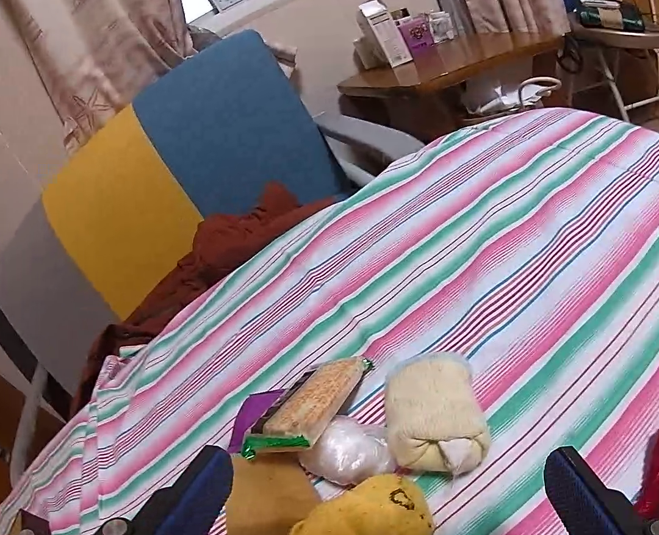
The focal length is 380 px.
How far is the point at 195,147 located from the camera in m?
0.88

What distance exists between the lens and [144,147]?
2.805 feet

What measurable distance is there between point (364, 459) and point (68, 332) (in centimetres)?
110.2

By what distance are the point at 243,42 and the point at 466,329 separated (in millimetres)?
946

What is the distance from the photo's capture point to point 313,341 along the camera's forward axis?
1.079ft

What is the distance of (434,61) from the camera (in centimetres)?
88.5

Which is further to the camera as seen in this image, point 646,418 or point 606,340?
point 606,340

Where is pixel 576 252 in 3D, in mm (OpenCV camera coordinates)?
(195, -20, 255)

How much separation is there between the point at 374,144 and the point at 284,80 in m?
0.42

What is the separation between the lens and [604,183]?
29.6 centimetres

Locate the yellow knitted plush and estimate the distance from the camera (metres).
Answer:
[362,533], 0.139 metres

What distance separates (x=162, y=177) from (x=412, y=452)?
91.1 cm

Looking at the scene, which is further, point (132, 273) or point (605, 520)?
point (132, 273)

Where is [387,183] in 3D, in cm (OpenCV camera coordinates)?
(6.9, -10.6, 46.3)

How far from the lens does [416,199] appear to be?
41.6 cm

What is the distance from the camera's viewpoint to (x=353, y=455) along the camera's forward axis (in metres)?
0.20

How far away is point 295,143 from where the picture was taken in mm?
930

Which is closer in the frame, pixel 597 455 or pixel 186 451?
pixel 597 455
